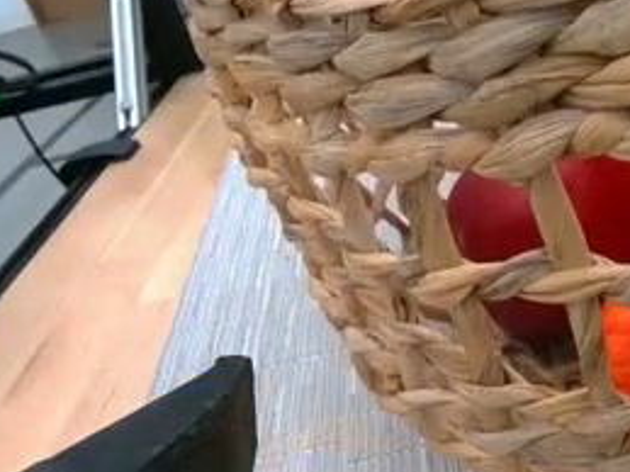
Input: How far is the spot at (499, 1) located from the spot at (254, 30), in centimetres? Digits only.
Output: 5.4
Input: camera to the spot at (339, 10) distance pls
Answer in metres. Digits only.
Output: 0.113
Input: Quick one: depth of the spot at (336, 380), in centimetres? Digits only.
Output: 32.6
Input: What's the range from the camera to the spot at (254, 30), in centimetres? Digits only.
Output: 13.7
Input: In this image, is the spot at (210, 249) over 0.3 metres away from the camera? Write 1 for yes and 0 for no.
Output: 1
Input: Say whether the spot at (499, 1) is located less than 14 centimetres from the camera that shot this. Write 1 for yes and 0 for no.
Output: 1
